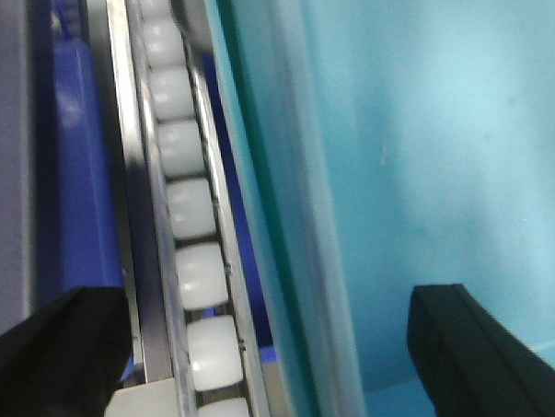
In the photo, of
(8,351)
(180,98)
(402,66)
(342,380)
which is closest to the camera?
(8,351)

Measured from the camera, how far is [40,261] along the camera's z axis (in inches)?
8.61

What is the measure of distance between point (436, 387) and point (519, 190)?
134 millimetres

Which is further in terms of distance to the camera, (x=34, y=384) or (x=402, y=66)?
(x=402, y=66)

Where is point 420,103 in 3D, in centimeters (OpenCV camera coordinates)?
(6.1, -4.5, 19.6)

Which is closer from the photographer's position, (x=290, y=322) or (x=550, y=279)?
(x=290, y=322)

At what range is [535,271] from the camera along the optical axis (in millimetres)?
205

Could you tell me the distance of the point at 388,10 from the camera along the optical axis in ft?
0.628

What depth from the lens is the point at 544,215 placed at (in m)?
0.204

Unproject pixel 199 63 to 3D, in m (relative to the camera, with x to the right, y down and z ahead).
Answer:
(-0.046, -0.085, 0.263)

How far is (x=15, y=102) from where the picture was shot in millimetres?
220

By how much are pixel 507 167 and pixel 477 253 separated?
0.040 metres

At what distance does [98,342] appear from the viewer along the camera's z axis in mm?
95

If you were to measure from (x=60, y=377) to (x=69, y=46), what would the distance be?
0.206 meters

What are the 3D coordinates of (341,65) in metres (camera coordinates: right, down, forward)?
(0.028, -0.061, 0.193)

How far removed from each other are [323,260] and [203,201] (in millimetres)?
149

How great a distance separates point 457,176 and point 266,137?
0.112 metres

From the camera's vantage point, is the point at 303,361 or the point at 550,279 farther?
the point at 550,279

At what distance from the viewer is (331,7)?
7.55 inches

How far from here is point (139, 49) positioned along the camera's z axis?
0.270m

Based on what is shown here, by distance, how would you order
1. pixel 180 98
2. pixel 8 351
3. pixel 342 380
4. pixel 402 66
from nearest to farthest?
1. pixel 8 351
2. pixel 342 380
3. pixel 402 66
4. pixel 180 98

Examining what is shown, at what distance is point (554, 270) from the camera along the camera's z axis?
8.10 inches

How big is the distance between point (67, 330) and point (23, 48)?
19.1 centimetres
